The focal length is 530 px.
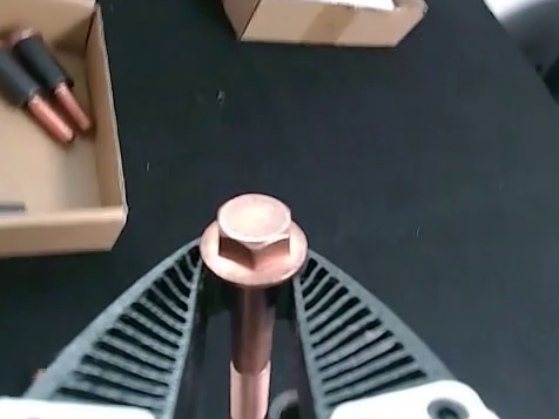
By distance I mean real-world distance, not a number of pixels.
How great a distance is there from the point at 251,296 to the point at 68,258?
0.200 meters

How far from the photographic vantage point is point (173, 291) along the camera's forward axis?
108mm

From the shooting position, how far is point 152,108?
1.158ft

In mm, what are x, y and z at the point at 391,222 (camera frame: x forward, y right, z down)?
(409, 86, 10)

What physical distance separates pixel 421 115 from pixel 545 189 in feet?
0.517

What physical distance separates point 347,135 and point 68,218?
0.241 meters

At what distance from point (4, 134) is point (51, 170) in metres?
0.032

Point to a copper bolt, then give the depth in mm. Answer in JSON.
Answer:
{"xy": [249, 335], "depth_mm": 128}

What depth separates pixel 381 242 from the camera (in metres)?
0.394

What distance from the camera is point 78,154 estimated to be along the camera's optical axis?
313 millimetres

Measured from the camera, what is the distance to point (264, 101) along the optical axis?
0.406m

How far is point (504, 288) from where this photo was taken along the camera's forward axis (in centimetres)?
43.2

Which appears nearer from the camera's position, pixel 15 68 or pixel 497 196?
pixel 15 68

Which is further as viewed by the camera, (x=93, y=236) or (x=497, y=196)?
(x=497, y=196)

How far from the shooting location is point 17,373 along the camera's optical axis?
25.1 cm

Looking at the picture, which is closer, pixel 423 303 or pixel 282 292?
pixel 282 292

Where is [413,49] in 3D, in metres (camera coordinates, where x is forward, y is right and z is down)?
(0.552, 0.143, -0.169)

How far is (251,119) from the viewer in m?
0.391
